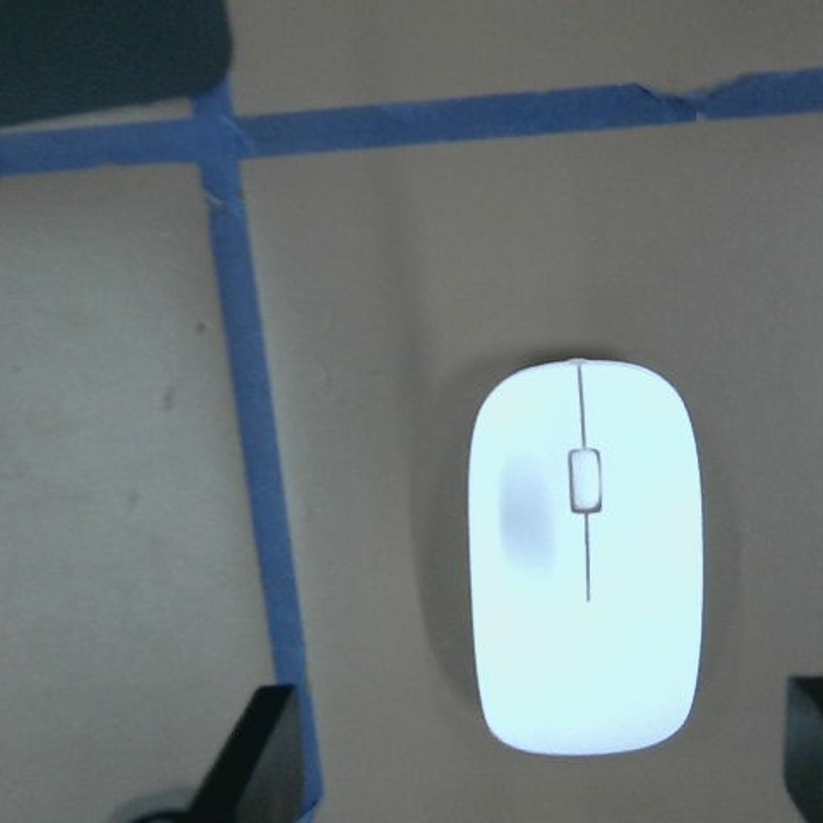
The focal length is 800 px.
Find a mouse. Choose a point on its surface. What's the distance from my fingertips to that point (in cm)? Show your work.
Where the fingertips would meet: pixel (537, 698), depth ≈ 16.0 cm
Mouse: pixel (583, 462), depth ≈ 19.4 cm
Ahead = object depth − fingertip depth = 19.4 − 16.0 = 3.4 cm
Right of the fingertips ≈ 1.4 cm
Down from the fingertips ≈ -4.5 cm
Distance = √(ahead² + right² + down²) = √(3.4² + 1.4² + (-4.5)²) = 5.8 cm
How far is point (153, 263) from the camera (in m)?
0.200
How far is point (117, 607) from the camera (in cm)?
22.6
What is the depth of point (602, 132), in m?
0.189
